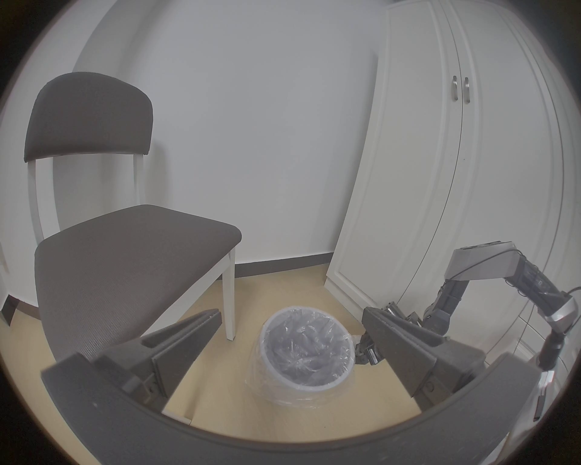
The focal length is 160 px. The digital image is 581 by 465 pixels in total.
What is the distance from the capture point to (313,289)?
0.862m

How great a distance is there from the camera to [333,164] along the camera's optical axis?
0.821 meters

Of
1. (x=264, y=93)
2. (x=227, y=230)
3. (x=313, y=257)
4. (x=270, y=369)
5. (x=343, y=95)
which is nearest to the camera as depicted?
(x=270, y=369)

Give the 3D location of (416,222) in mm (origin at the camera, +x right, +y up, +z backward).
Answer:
(431, 32, -446)

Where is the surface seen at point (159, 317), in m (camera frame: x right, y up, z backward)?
(-0.168, -0.108, -0.146)

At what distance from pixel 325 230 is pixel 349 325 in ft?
1.911

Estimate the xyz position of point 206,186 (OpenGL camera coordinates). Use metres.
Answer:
(-0.334, 0.183, -0.562)

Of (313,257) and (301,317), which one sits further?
(313,257)

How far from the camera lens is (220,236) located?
30.2 centimetres

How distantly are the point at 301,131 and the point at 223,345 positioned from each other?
94.0cm

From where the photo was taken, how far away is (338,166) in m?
0.841

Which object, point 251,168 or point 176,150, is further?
point 251,168

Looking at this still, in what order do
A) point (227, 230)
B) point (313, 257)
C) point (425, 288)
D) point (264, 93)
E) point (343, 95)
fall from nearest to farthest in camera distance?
point (227, 230)
point (425, 288)
point (264, 93)
point (343, 95)
point (313, 257)

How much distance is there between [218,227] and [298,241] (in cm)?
63.4

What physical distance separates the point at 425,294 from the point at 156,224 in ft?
2.648

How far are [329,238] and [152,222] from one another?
977 mm

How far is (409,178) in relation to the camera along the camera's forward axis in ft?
1.496

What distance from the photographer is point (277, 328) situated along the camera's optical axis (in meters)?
0.378

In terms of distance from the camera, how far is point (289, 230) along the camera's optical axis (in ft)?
2.816

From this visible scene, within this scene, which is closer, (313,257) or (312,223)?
(312,223)

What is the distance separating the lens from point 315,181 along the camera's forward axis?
810 millimetres

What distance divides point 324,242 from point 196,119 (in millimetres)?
967

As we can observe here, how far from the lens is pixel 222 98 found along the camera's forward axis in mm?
444
